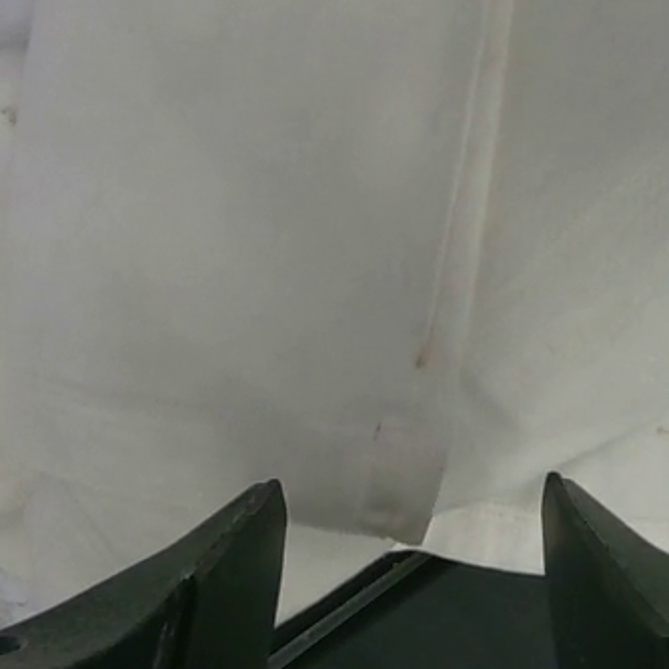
> distance from camera to the cloth @ (403, 219) in centimetres?
16.6
